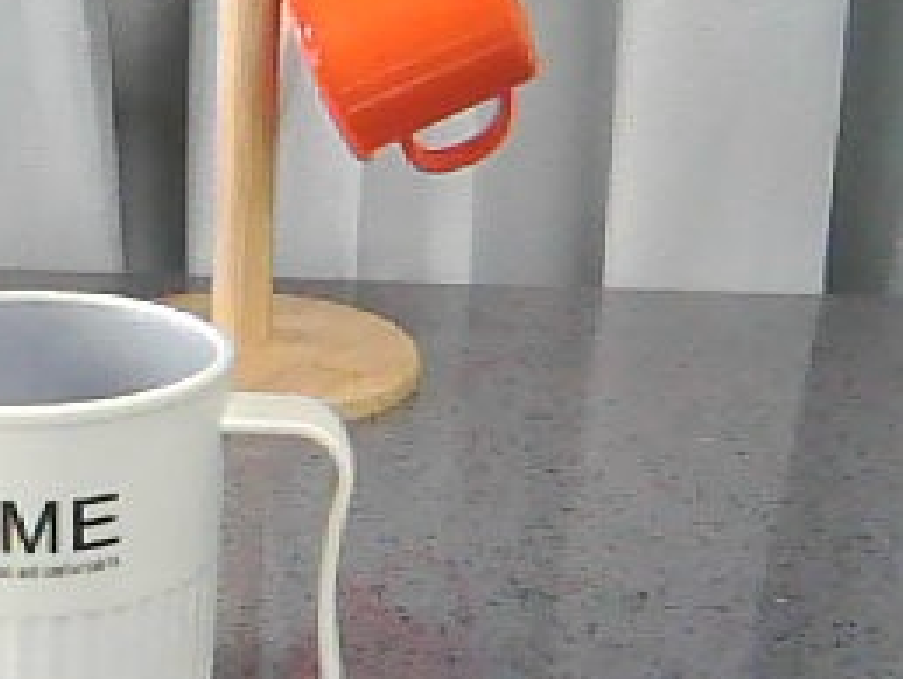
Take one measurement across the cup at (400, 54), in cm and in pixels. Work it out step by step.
Physical span ≈ 6.9 cm
Edge pixels: (320, 85), (523, 7)
Span in the image = √((523 - 320)² + (85 - 7)²) = 217 px
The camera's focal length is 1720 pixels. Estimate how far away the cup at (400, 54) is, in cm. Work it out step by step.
Depth = focal length · physical span / span in the image = 1720 · 6.9 / 217 = 54.7 cm
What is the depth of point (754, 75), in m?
0.705
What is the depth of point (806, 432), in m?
0.580
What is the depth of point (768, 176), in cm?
72.0
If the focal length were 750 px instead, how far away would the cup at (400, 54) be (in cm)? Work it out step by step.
Depth = focal length · physical span / span in the image = 750 · 6.9 / 217 = 23.8 cm
